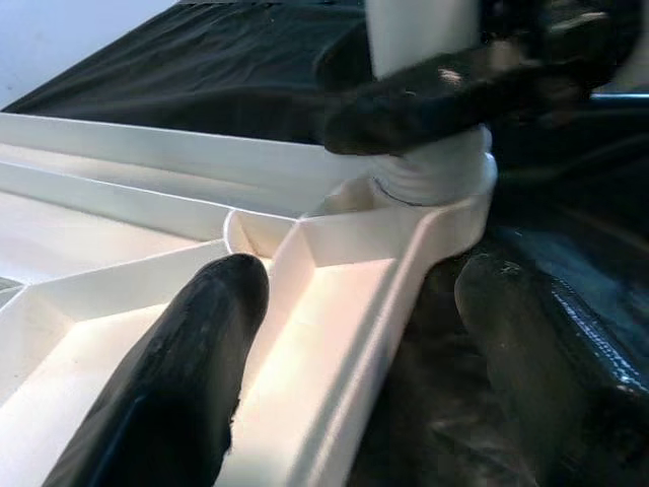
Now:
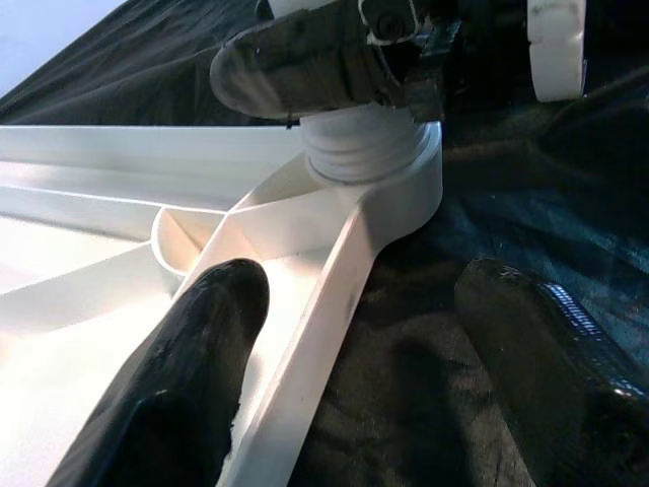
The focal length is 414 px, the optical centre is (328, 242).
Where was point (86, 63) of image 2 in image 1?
[123, 66]
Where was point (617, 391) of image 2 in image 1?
on the gripper
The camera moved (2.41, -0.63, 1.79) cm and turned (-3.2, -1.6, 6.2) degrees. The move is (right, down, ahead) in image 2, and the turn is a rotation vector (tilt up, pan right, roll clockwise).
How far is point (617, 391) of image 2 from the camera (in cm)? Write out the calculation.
Same point in image 1: it moves with the camera, so can't triangulate
Depth by eye ~ 5.6 cm
